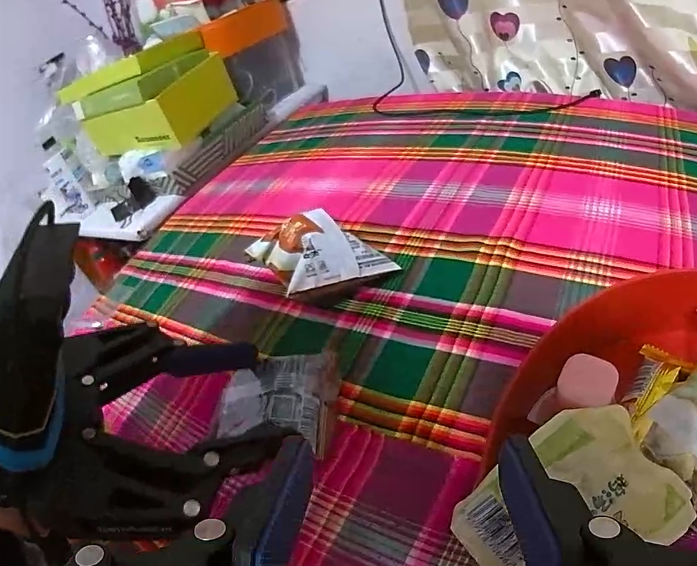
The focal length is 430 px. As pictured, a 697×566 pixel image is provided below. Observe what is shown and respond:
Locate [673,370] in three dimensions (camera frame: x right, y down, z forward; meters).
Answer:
(0.148, 0.037, 0.153)

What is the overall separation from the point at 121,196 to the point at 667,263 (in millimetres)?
770

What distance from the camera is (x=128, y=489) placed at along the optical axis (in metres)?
0.146

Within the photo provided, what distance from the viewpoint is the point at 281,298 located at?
0.329 m

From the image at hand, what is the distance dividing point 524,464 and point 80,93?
84.4 centimetres

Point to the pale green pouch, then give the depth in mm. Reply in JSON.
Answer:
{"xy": [601, 480], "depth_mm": 107}

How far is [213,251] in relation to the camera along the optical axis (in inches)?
16.61

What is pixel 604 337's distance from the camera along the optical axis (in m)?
0.185

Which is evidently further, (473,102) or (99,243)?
(99,243)

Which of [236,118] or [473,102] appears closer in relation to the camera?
[473,102]

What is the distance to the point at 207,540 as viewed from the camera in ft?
0.227

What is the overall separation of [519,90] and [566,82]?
0.297 feet

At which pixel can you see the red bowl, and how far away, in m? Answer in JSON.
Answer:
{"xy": [523, 377], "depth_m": 0.158}

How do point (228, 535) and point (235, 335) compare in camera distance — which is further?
point (235, 335)

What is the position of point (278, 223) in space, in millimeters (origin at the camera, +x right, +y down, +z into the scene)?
(-68, -58, 413)

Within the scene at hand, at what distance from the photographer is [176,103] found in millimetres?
556

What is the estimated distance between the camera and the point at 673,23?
0.343m

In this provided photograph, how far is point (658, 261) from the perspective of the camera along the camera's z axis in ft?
0.773

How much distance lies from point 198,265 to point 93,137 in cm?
48.6
